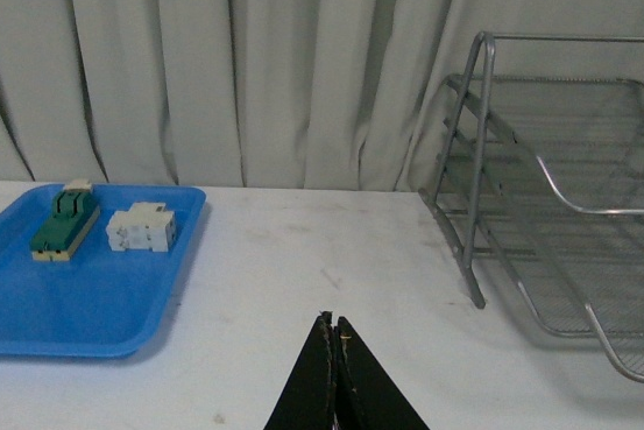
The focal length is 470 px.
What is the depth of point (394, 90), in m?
0.645
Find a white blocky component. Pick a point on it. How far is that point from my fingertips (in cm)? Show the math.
Where the fingertips would meet: at (323, 315), depth ≈ 10.2 cm
White blocky component: at (147, 227), depth ≈ 58.1 cm
Ahead = object depth − fingertip depth = 58.1 − 10.2 = 47.9 cm
Right of the fingertips ≈ -17.8 cm
Down from the fingertips ≈ -0.9 cm
Total distance = √(ahead² + right² + down²) = √(47.9² + (-17.8)² + (-0.9)²) = 51.1 cm
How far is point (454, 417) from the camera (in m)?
0.391
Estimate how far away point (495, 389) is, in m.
0.416
